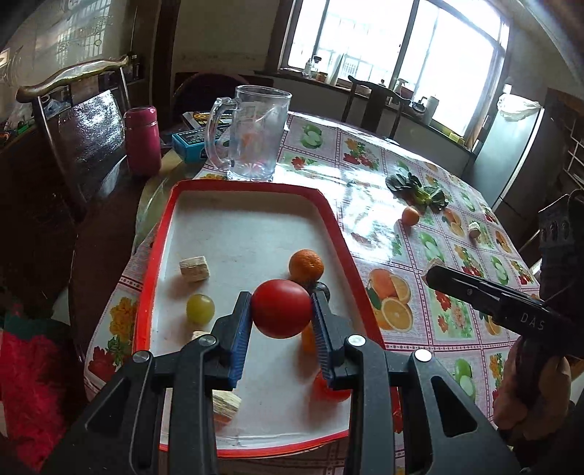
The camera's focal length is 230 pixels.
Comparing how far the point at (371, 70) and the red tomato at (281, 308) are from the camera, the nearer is the red tomato at (281, 308).
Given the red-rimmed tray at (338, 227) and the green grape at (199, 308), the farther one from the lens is the red-rimmed tray.
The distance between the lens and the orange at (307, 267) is 0.220 m.
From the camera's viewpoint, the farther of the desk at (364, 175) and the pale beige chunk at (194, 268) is the desk.
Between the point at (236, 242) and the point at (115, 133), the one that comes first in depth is the point at (236, 242).
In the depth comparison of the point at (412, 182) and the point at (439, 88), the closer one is the point at (412, 182).
